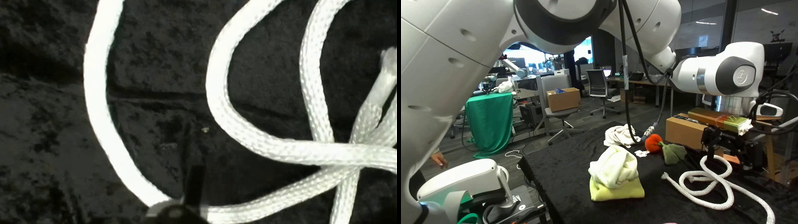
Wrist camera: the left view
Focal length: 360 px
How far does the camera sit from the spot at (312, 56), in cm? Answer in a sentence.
The spot at (312, 56) sits 22.4 centimetres from the camera.
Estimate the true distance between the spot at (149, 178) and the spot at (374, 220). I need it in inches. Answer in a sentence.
The real-world distance between the spot at (149, 178) and the spot at (374, 220) is approximately 6.5 inches.
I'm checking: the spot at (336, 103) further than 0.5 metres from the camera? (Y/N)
N.
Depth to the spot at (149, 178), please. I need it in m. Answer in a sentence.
The spot at (149, 178) appears at a camera distance of 0.263 metres.
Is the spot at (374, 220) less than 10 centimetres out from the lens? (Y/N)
N.
